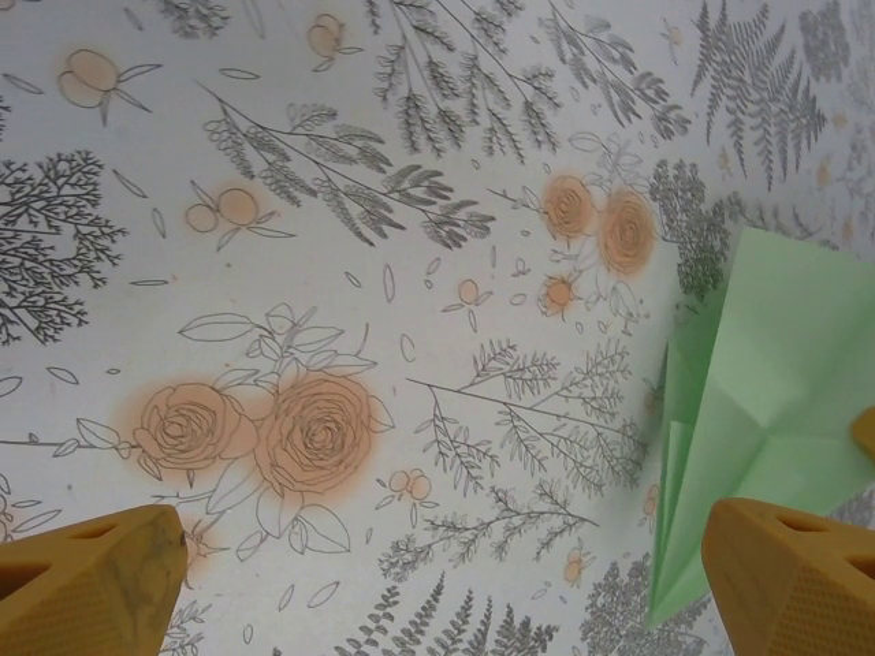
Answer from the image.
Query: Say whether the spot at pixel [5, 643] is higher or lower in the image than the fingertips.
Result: In the image, the spot at pixel [5, 643] appears lower than the fingertips.
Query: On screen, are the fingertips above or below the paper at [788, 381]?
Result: In the image, the fingertips are below the paper at [788, 381].
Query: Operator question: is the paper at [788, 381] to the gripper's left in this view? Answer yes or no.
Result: No
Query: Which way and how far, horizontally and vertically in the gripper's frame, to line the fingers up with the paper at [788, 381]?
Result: It's 16.4 cm to the right and 5.9 cm down in the gripper's frame.
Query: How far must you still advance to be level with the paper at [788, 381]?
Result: About 14.8 cm, forward only.
